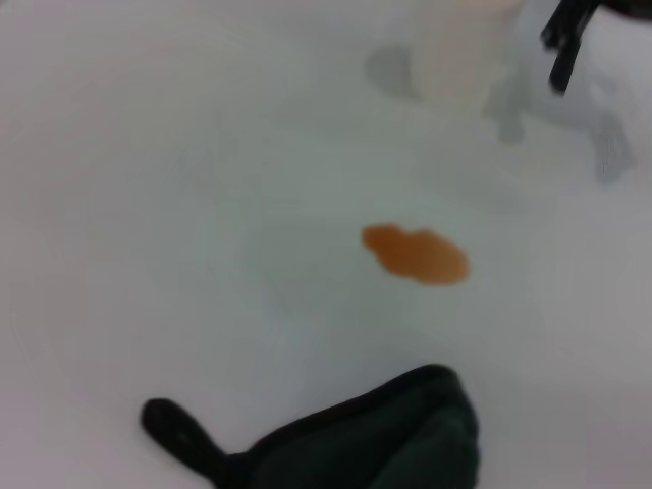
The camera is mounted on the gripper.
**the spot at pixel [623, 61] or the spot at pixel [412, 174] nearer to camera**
The spot at pixel [412, 174] is closer to the camera.

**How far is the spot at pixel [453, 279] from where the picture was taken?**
The depth is 13.3 inches.

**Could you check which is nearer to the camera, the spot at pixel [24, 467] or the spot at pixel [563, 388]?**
The spot at pixel [24, 467] is nearer the lens.

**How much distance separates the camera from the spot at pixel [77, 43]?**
17.6 inches or so.

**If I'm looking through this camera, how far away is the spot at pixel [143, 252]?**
It's roughly 13.1 inches from the lens.

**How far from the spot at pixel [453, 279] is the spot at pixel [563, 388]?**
Straight line: 3.0 inches.

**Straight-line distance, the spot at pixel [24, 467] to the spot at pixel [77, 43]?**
It comes to 12.1 inches.

